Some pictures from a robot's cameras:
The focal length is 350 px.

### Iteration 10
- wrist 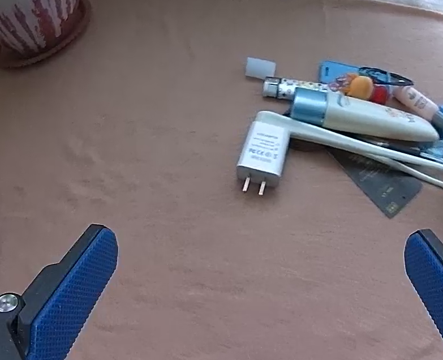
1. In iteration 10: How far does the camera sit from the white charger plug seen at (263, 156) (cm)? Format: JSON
{"answer_cm": 27.6}

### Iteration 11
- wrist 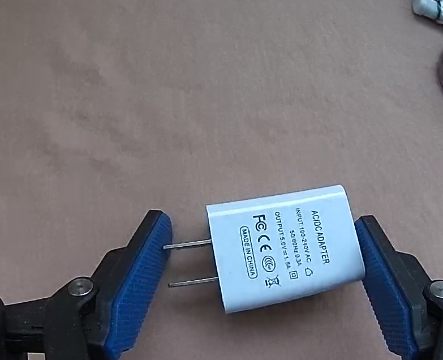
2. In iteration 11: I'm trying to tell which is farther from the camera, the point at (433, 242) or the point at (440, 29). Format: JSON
{"answer": "point at (440, 29)"}
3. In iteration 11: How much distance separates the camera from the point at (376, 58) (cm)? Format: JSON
{"answer_cm": 15.2}
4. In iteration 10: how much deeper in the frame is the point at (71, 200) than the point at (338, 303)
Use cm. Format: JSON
{"answer_cm": 4.4}
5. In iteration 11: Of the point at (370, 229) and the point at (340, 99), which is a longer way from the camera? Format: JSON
{"answer": "point at (340, 99)"}
